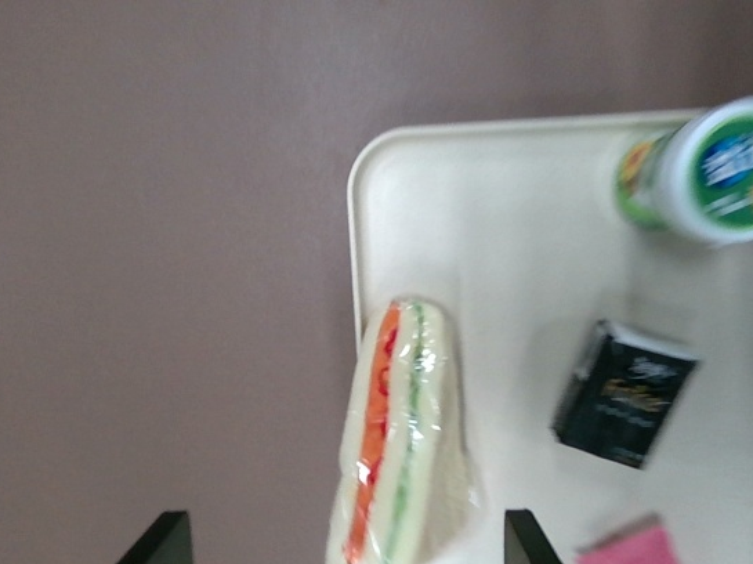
Question: 1 in: is the black box wider than that?
Answer: Yes.

Question: What distance separates the sandwich from the camera? A rough figure will do.
Answer: 11 in.

Question: Of the green-labelled cup and the cream tray, which one is farther from the camera?
Answer: The cream tray.

